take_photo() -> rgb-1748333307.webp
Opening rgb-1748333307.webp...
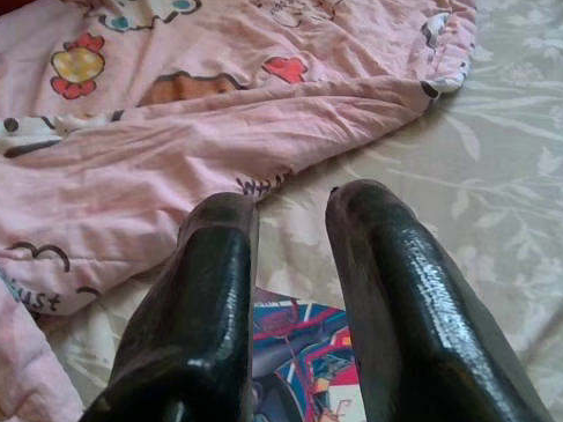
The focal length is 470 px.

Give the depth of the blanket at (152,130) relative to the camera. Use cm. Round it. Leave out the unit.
49
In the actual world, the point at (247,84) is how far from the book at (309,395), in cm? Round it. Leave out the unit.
39
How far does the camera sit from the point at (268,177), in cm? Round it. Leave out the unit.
47
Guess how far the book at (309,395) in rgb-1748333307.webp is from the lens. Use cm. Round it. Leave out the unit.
34
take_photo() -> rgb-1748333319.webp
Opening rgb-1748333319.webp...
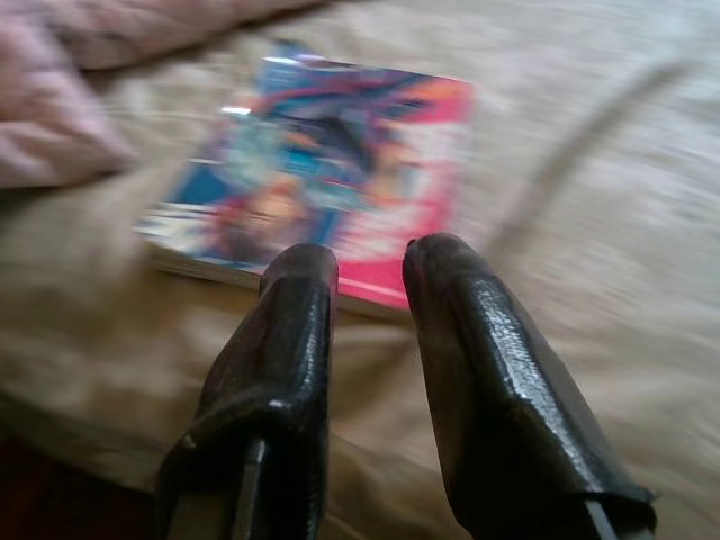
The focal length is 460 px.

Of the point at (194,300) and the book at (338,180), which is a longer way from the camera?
book at (338,180)
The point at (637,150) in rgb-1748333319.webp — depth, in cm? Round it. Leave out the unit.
31
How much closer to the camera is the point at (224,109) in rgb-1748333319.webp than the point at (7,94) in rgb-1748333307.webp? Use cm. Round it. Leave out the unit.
25
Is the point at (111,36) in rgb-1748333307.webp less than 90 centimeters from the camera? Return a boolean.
True
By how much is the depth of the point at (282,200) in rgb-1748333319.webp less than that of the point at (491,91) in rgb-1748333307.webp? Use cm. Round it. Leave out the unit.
39
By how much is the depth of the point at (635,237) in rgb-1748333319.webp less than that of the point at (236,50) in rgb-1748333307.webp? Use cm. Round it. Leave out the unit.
40
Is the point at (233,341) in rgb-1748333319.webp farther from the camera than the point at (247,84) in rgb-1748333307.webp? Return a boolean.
False
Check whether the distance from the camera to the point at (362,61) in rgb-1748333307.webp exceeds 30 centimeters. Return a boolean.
True
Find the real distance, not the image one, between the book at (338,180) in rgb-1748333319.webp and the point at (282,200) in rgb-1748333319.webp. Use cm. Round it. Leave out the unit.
3
